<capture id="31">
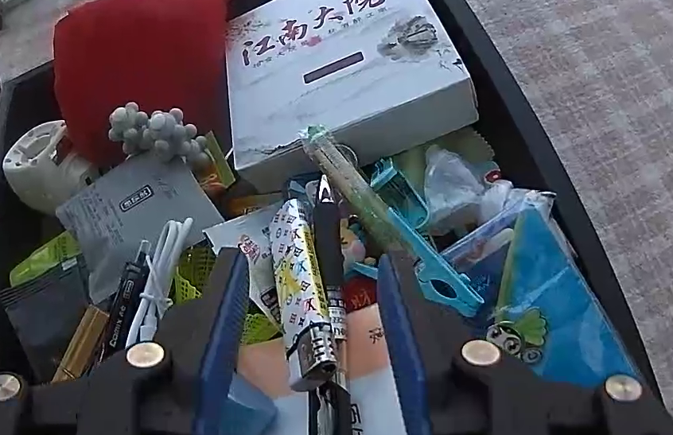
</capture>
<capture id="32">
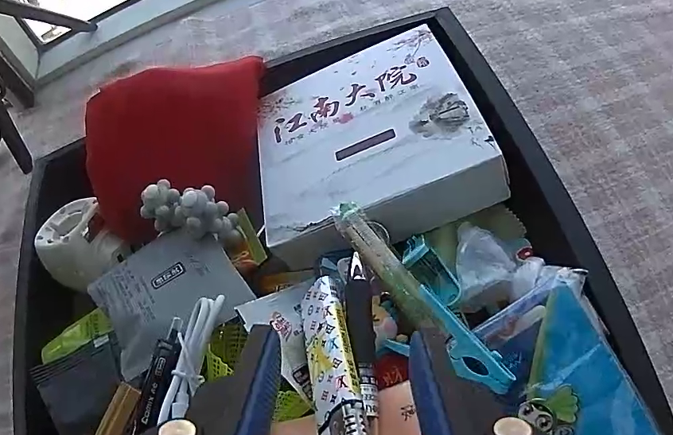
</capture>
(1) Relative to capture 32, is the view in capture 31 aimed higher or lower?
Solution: lower
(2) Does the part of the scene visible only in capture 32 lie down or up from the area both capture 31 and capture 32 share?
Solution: up
